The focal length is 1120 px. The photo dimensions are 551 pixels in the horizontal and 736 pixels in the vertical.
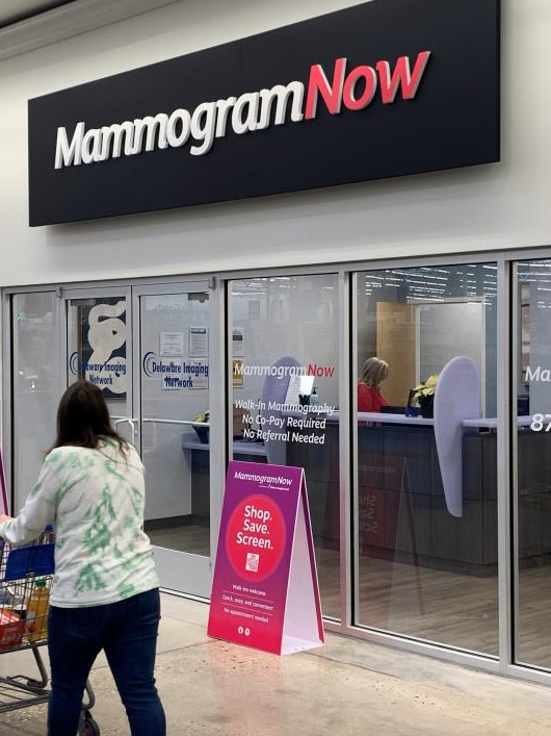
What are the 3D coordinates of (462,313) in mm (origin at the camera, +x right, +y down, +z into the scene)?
(995, -289, 6067)

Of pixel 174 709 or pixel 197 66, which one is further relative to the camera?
pixel 197 66

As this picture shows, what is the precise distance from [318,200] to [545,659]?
112 inches

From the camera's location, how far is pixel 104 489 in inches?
163

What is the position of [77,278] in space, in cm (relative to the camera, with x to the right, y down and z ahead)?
(-149, -67, 834)

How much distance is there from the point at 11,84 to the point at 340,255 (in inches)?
148

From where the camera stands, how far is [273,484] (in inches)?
256

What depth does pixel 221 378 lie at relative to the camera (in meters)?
7.39

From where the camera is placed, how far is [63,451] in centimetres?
418

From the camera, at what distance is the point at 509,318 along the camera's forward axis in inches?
229

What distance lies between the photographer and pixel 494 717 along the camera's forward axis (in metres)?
5.23

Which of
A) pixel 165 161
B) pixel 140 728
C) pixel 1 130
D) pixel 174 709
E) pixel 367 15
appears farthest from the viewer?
pixel 1 130

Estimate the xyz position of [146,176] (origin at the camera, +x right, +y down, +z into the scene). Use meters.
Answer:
(-0.89, -1.31, 7.61)

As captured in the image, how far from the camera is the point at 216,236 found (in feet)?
23.9

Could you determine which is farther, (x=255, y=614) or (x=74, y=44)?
(x=74, y=44)

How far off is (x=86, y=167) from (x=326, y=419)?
276 centimetres

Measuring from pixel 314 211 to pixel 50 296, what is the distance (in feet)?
9.58

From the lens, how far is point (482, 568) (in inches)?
240

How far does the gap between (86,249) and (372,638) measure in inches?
141

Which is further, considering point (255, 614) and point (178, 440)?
point (178, 440)

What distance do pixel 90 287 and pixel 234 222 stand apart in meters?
1.64

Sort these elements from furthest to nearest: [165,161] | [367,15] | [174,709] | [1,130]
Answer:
[1,130], [165,161], [367,15], [174,709]

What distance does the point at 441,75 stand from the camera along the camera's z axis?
19.4 ft
